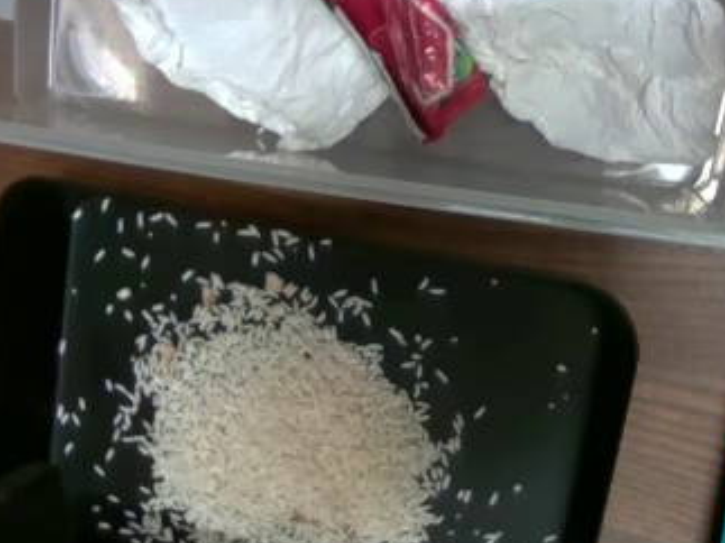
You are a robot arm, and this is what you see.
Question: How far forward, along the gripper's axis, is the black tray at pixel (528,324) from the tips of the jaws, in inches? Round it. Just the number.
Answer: 7

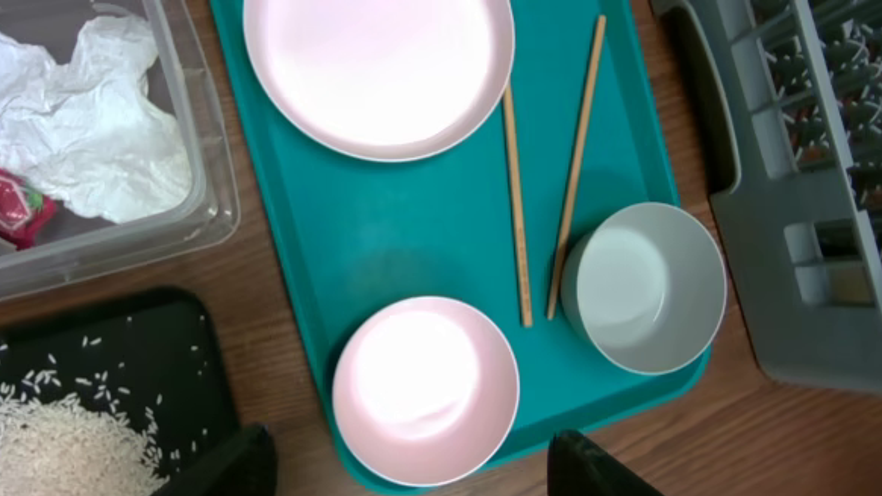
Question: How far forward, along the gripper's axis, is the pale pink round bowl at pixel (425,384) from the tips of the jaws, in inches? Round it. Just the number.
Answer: 8

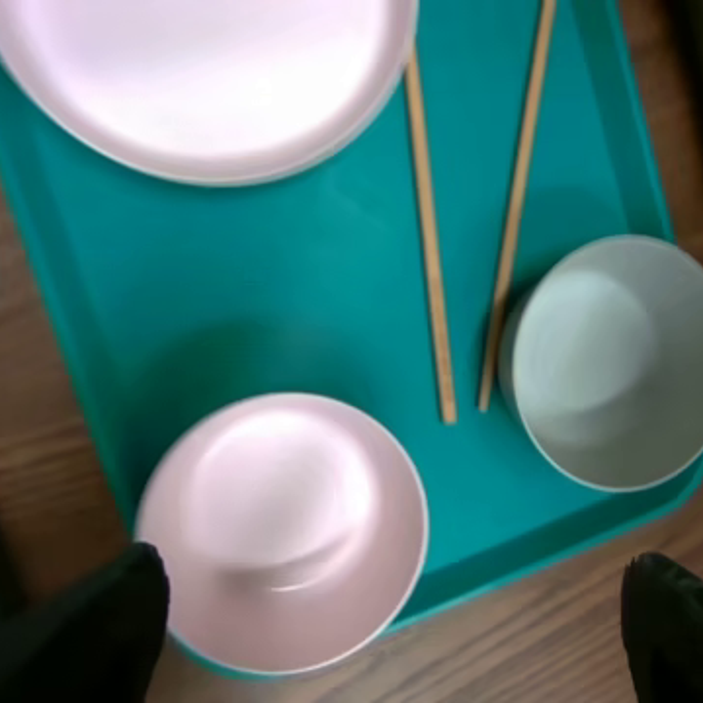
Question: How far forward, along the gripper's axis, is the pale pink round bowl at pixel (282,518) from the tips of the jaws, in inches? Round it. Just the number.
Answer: 7

